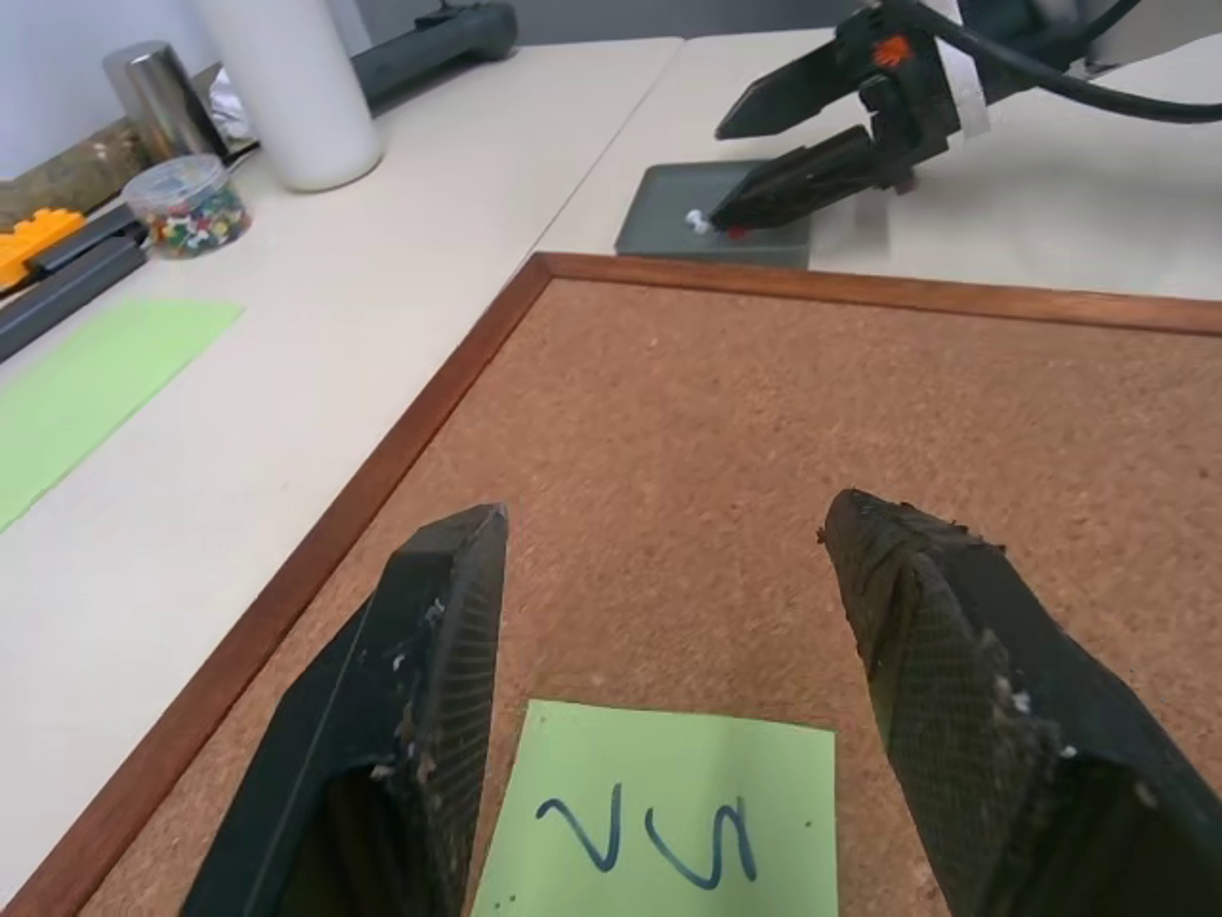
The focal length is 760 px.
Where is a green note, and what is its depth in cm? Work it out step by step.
Position in the image: (661, 833)
Edges: (501, 808), (835, 808)
Size in the image = 835 − 501 = 334 px
Actual size ≈ 7.6 cm
Depth = focal length × actual size / size in the image = 760 × 7.6 / 334 = 17.3 cm
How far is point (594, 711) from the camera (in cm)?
19.0
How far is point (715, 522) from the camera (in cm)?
22.6
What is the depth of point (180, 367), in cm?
37.5
